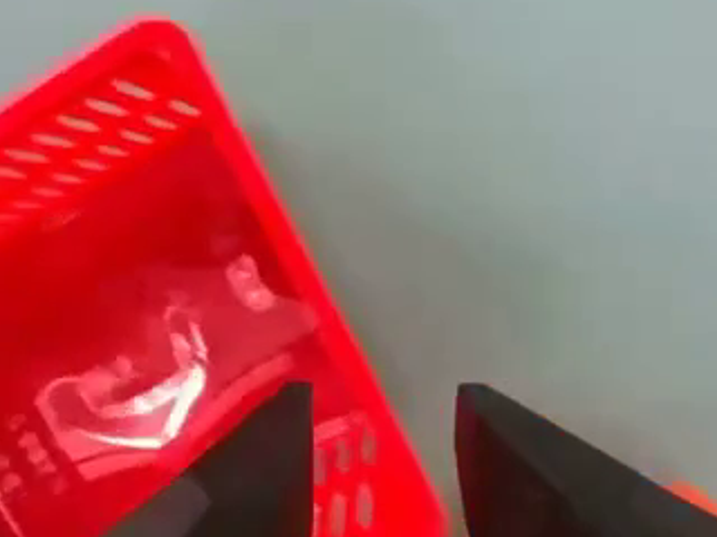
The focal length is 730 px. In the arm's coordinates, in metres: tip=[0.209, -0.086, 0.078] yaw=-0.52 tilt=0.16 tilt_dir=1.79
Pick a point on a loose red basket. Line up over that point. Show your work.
Loose red basket: at (23, 359)
Going straight down, the gripper lands at: (394, 290)
Offset right in the image: about -0.105 m
Offset up in the image: about -0.023 m
Image right, in the arm's axes = (cos(yaw), sin(yaw)) = (cos(-0.52), sin(-0.52)) = (0.868, -0.497)
Image up, in the arm's axes = (-sin(yaw), cos(yaw)) = (0.497, 0.868)
Move = offset right * image right + offset up * image up = -0.105 * (0.868, -0.497) + (-0.023) * (0.497, 0.868) = (-0.103, 0.032) m
Goal = tip + move = (0.209, -0.086) + (-0.103, 0.032) = (0.106, -0.054) m
Distance to move = sqrt((-0.103)^2 + 0.032^2) = 0.108 m
Lined up before the move (within 0.02 m)? 0.108 >= 0.02, so no
